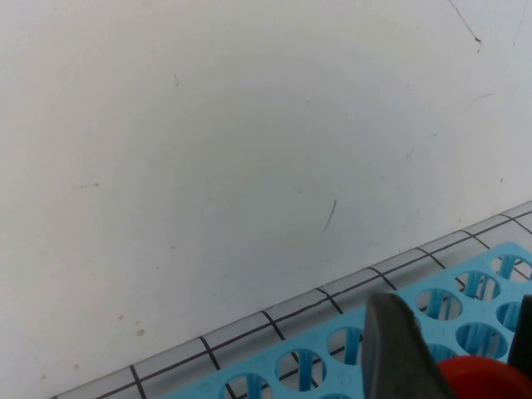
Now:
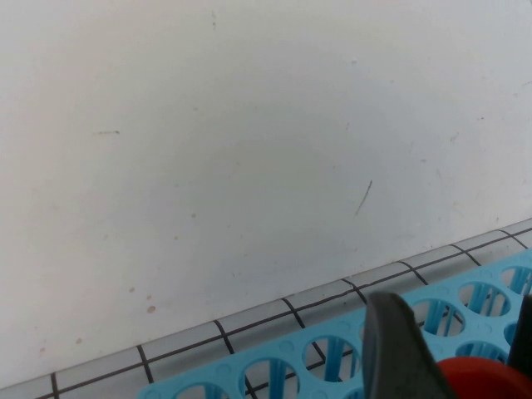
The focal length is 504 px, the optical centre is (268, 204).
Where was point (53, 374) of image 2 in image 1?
[55, 397]
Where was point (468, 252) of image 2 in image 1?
[432, 254]
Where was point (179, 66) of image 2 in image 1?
[148, 121]
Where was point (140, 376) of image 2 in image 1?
[134, 394]
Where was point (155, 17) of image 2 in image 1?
[123, 83]
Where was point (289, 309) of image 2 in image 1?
[268, 321]
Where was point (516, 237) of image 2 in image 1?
[478, 237]
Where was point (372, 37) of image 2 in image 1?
[323, 77]
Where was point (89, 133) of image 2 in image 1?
[71, 186]
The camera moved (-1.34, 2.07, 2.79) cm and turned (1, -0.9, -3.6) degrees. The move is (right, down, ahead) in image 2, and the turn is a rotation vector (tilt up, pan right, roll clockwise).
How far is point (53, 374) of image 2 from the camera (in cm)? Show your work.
Same point in image 1: (55, 397)
Lens distortion: small
Corrected for the turn = (55, 397) rotated by (-1, 0.9, 3.6) degrees = (51, 392)
Disparity in y = 392 - 374 = 18 px
Pixels from centre = 392 - 204 = 188 px
Depth = (focal length * move down - pixels from centre * move ahead) / disparity = (504 * 2.07 - 188 * 2.79) / 18 = (1043.28 - 524.52) / 18 = 518.76 / 18 = 28.8 cm
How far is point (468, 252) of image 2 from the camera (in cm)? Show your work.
Same point in image 1: (432, 254)
Lens distortion: small
Corrected for the turn = (432, 254) rotated by (-1, 0.9, 3.6) degrees = (437, 274)
Disparity in x = 437 - 468 = -31 px
Pixels from centre = 437 - 268 = 169 px
Depth = (focal length * move right - pixels from centre * move ahead) / disparity = (504 * (-1.34) - 169 * 2.79) / (-31) = (-675.36 - 471.51) / (-31) = -1146.87 / (-31) = 37.0 cm
